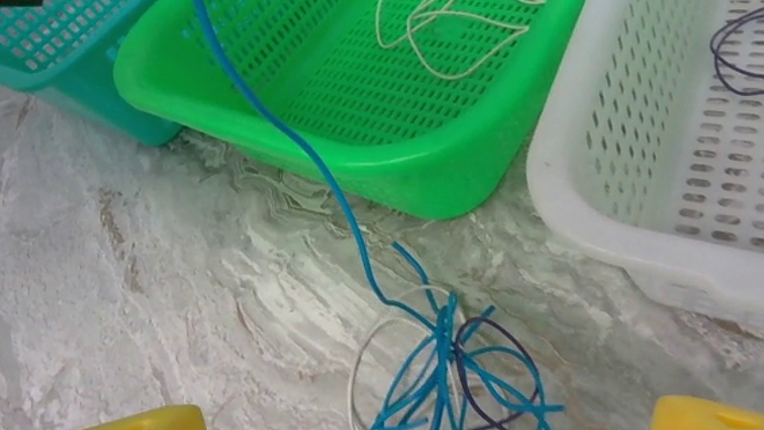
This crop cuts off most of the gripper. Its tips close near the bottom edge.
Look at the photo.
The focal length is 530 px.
<question>how to center the jaws on the green basket near column 413, row 141? left or right, up or down, how much
Report lengths in m.</question>
<answer>0.004 meters left, 0.014 meters up.</answer>
<question>Estimate the distance between the fingertips and the white basket near column 701, row 188. Report lengths in m.</question>
<answer>About 0.225 meters.</answer>
<question>What is the depth value of the green basket near column 413, row 141? Report lengths in m.</question>
<answer>About 0.208 meters.</answer>
